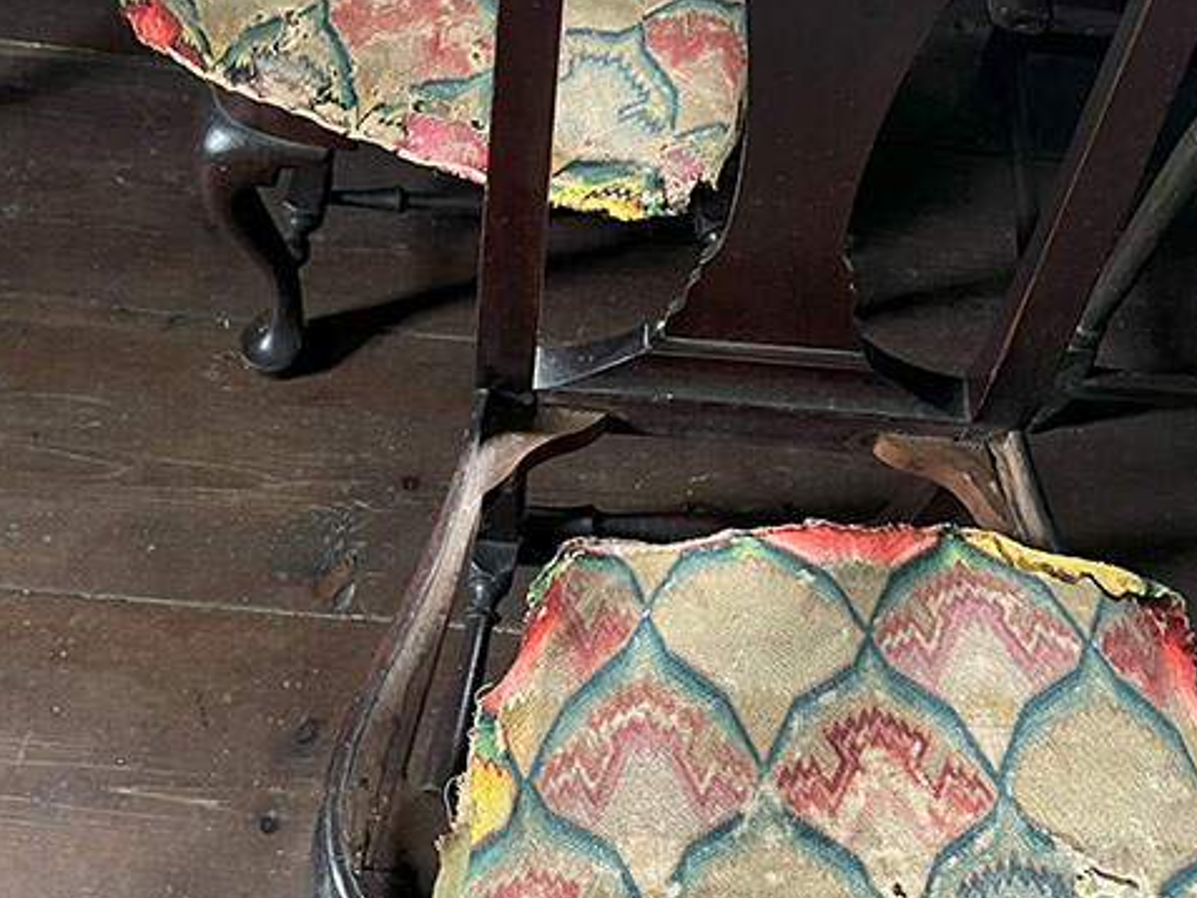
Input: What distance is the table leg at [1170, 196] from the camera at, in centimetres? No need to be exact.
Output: 187 centimetres
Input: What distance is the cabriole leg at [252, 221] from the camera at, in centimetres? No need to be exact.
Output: 181 centimetres
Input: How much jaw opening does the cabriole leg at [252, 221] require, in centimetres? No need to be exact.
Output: 9 centimetres
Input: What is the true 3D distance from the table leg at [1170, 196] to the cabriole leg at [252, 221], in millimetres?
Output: 770 millimetres
